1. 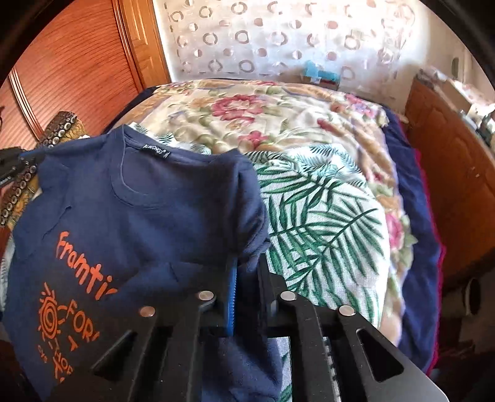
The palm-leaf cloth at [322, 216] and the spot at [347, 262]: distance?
around 4.3 cm
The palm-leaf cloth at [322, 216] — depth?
around 14.8 cm
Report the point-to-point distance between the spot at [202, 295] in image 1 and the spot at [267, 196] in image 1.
around 10.6 cm
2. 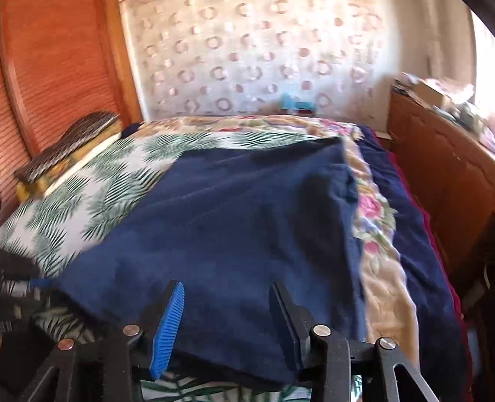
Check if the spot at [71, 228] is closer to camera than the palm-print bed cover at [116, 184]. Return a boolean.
true
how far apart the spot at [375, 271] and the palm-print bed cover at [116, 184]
around 59.1 cm
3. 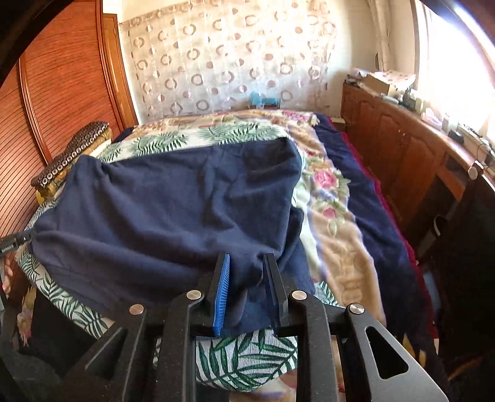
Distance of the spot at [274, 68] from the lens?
around 152.7 cm
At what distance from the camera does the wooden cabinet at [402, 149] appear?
around 89.2 cm
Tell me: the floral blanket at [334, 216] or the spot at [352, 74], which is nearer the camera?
the floral blanket at [334, 216]
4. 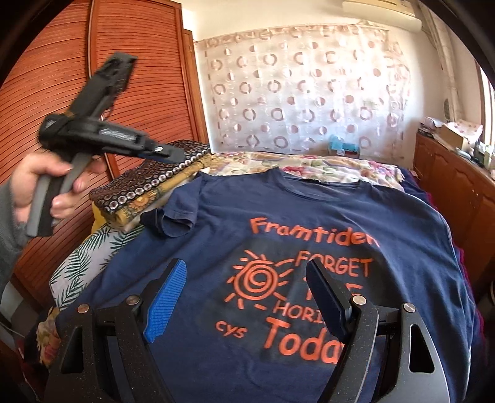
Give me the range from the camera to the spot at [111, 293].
around 20.3 cm
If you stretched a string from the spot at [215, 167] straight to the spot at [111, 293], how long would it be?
around 108.6 cm
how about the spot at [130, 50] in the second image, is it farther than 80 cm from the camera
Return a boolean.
true
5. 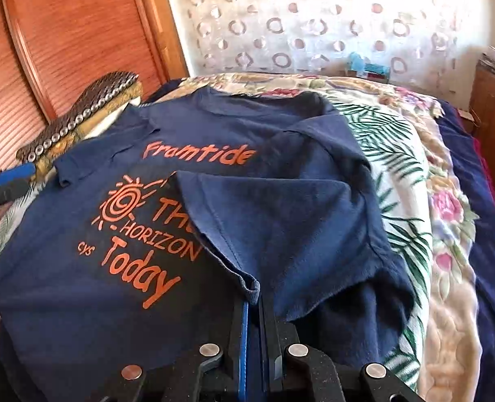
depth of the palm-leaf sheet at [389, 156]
around 24.3 cm
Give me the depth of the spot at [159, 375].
around 6.3 cm
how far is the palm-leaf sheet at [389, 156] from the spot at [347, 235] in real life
around 14.2 cm
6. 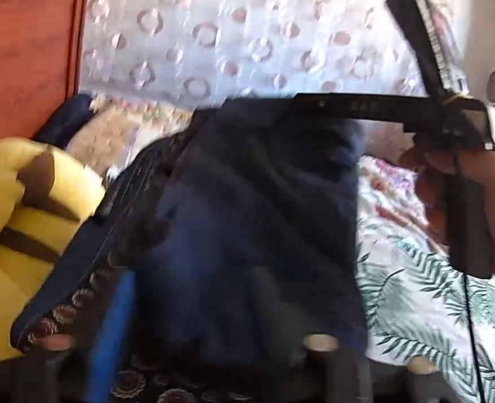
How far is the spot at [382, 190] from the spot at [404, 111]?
around 111.5 cm
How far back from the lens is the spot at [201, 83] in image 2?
around 195.2 cm
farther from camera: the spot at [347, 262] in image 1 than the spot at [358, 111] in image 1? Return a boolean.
false
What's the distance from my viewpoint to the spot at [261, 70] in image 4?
around 156.9 cm
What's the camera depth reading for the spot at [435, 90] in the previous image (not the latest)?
around 137.1 cm
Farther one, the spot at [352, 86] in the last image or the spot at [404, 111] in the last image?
the spot at [352, 86] in the last image
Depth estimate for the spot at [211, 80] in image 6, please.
around 189.5 cm
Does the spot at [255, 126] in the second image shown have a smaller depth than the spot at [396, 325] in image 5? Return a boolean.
false
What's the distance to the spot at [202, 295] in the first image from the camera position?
around 7.6 cm
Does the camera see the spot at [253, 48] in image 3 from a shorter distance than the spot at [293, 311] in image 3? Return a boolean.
false
